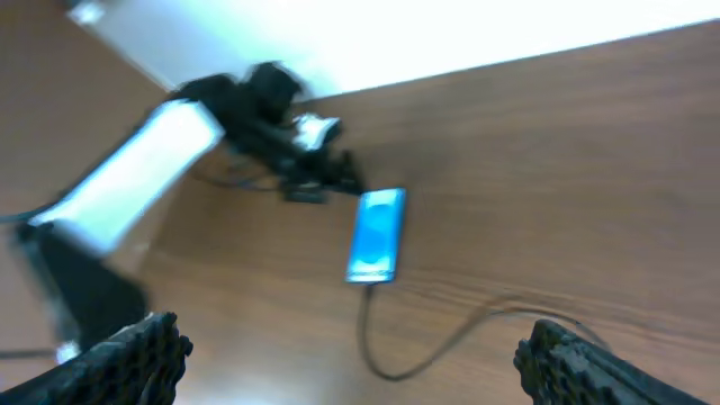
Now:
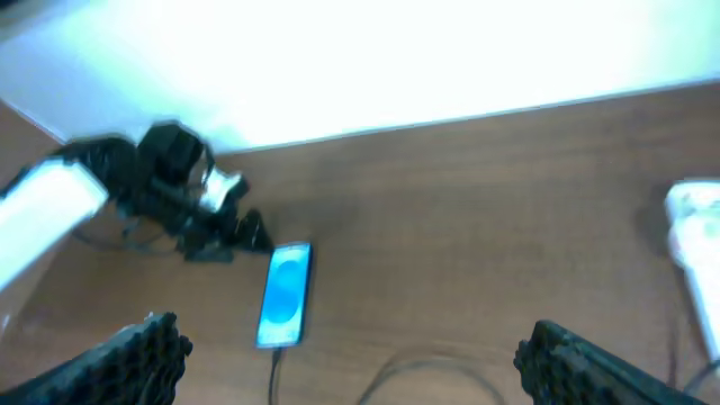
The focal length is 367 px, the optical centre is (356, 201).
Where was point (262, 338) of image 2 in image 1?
[352, 274]
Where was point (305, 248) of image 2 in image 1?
[398, 192]
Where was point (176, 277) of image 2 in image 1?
[274, 216]
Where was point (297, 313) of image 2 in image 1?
[388, 254]
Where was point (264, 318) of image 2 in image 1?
[354, 257]
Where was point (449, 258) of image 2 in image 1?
[554, 204]
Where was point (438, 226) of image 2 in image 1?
[542, 170]
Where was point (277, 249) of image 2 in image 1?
[367, 192]
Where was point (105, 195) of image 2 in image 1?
[221, 132]
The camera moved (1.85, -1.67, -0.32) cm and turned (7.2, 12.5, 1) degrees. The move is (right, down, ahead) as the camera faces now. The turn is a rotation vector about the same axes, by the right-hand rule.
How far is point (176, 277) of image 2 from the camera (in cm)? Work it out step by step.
Match in image 1: (274, 216)
Lens distortion: small
Corrected for the turn = (274, 216) rotated by (-7.2, -12.5, -1) degrees = (183, 268)
Disparity in y = 268 - 277 = -9 px, too small to triangulate
Depth by eye ≈ 68.0 cm
